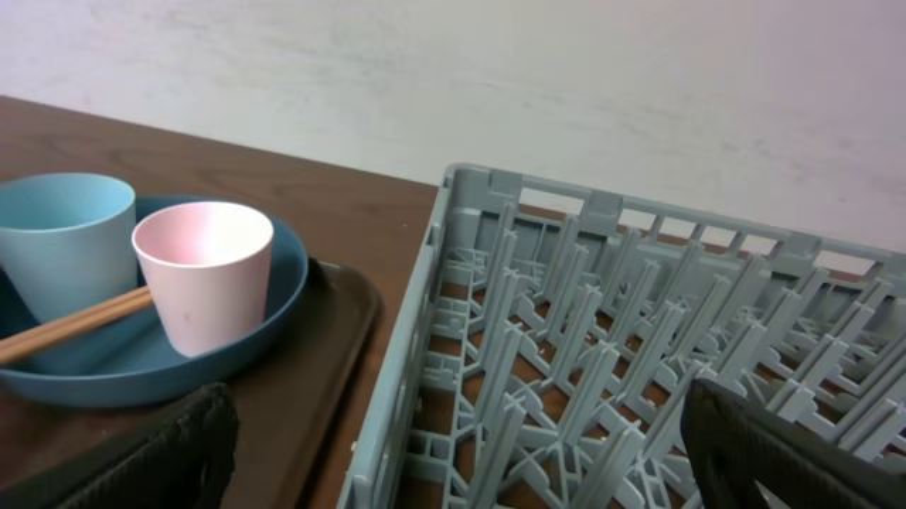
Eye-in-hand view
To get the brown serving tray at [288, 389] out of the picture by the shortest sideways route, do I slide it left or right?
=> left
If the pink cup at [203, 241] and the light-blue cup at [67, 211] swapped places, which way would the light-blue cup at [67, 211] have to move across the image, left or right?
=> right
Does dragging the brown serving tray at [288, 389] rightward take it away from the middle of the image?
=> no
If you had to nudge the light-blue cup at [67, 211] into the gripper's reach, which direction, left or right, in the camera frame would you nudge it?
=> right
